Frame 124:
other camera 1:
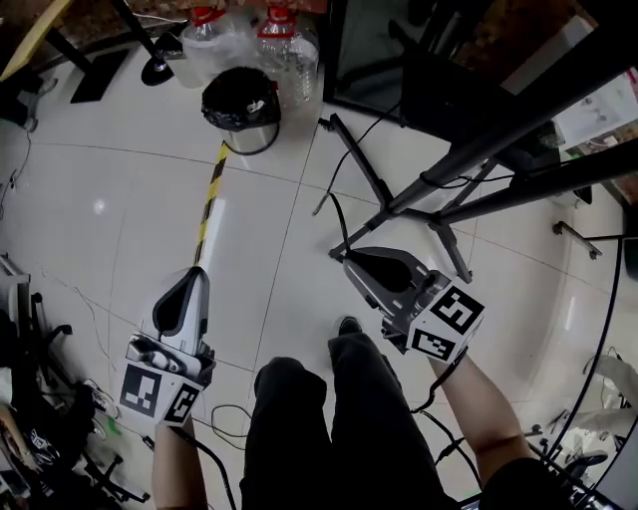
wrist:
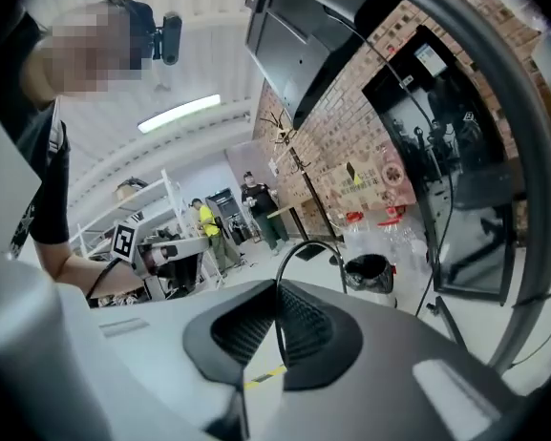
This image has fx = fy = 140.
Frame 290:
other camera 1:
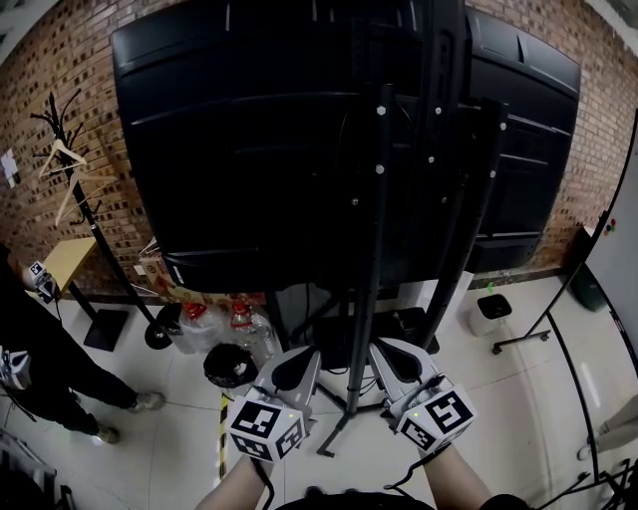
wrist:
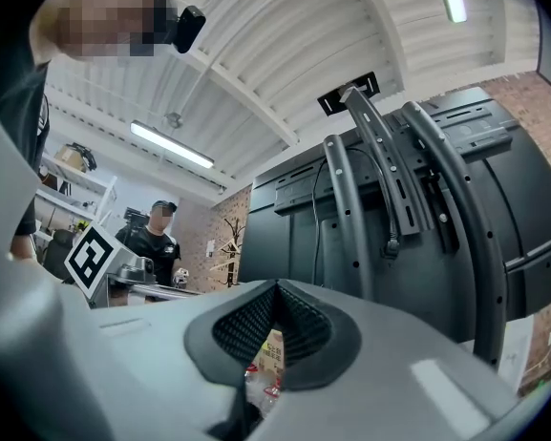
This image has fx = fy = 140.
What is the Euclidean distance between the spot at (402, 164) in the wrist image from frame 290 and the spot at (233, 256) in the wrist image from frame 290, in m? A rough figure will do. 1.4 metres
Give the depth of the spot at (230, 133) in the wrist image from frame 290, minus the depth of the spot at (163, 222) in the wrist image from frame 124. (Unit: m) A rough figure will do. -0.3 metres
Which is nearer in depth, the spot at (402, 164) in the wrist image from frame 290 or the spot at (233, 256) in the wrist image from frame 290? the spot at (402, 164) in the wrist image from frame 290
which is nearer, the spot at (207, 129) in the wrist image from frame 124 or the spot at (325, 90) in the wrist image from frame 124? the spot at (325, 90) in the wrist image from frame 124
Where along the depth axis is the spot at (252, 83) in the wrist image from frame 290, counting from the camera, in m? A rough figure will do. 1.1 metres
